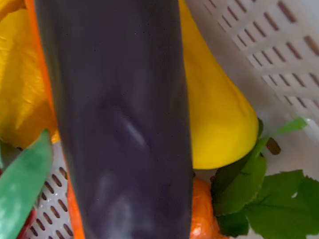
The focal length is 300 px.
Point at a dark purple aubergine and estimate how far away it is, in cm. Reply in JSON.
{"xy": [113, 73], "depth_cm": 8.0}
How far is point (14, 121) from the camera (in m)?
0.138
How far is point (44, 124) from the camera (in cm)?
14.2
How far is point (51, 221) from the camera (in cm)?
20.9
